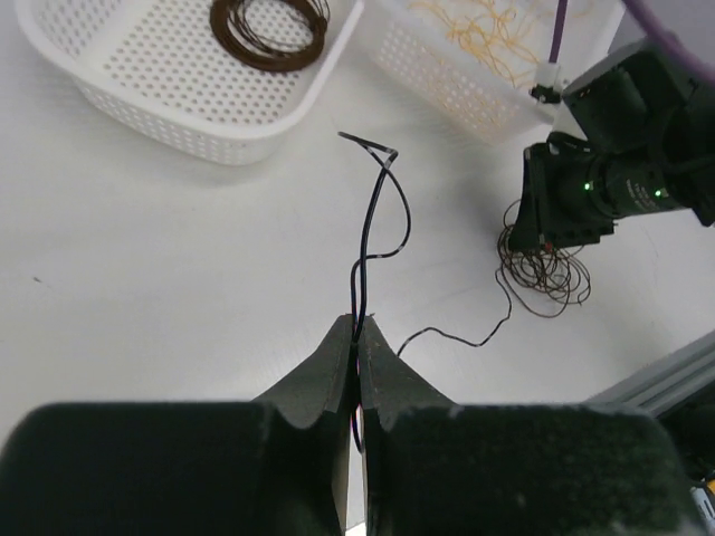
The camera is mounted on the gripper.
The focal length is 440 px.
<question>What distance is the surface at (320, 516) from the camera at?</question>
<answer>The camera is 6.3 cm from the surface at (320, 516).</answer>
<question>Pick the nearer of the surface at (684, 385) and the surface at (578, 136).</question>
<answer>The surface at (578, 136) is closer to the camera.</answer>
<question>If I'm looking through this camera, how far away is the surface at (587, 184)?</question>
<answer>The surface at (587, 184) sits about 35.3 cm away.</answer>
<question>Looking at this photo, what's the depth of the surface at (301, 388)?</question>
<answer>About 8.6 cm from the camera.</answer>
<question>What's the depth of the surface at (74, 41) in this frame?</question>
<answer>The surface at (74, 41) sits about 39.5 cm away.</answer>
